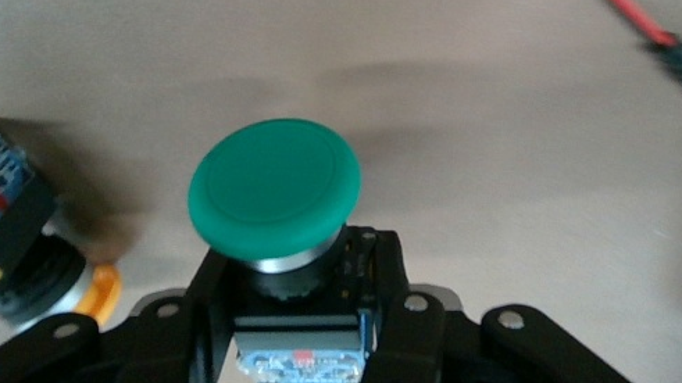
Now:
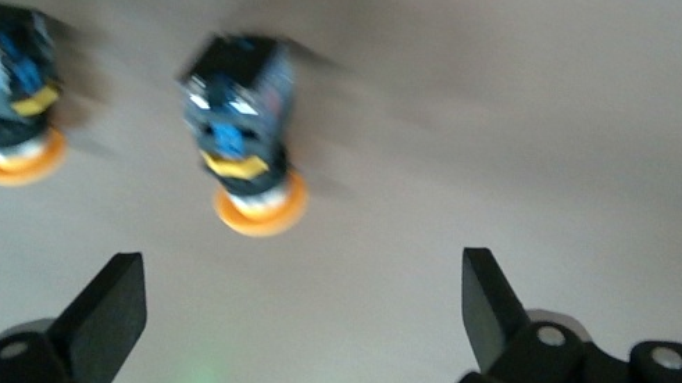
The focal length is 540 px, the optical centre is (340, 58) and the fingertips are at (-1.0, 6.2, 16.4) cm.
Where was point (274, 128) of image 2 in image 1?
out of view
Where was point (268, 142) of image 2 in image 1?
out of view
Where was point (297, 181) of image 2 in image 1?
[113, 270]
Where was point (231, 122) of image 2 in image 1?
out of view
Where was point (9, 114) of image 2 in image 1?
out of view
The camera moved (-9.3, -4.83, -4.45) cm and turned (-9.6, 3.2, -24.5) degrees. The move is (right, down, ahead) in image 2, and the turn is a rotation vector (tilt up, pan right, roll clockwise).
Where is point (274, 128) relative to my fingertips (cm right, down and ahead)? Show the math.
In image 1: out of view, so can't triangulate
Depth ~ 20.8 cm
Right of the camera = (x - centre x) * depth / focal length = (274 - 340) * 20.8 / 540 = -2.5 cm
Down from the camera = (y - centre y) * depth / focal length = (128 - 58) * 20.8 / 540 = 2.7 cm
From the fingertips = (right, down, depth) - fingertips = (-2.5, 2.7, 20.8) - (-1.0, 6.2, 16.4) = (-1.5, -3.5, 4.4) cm
Would closing now pinch that exact spot? no
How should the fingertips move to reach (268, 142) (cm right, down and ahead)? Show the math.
In image 1: out of view, so can't triangulate
Depth ~ 20.2 cm
Right of the camera = (x - centre x) * depth / focal length = (268 - 340) * 20.2 / 540 = -2.7 cm
Down from the camera = (y - centre y) * depth / focal length = (142 - 58) * 20.2 / 540 = 3.1 cm
From the fingertips = (right, down, depth) - fingertips = (-2.7, 3.1, 20.2) - (-1.0, 6.2, 16.4) = (-1.7, -3.1, 3.8) cm
Would closing now pinch that exact spot? no
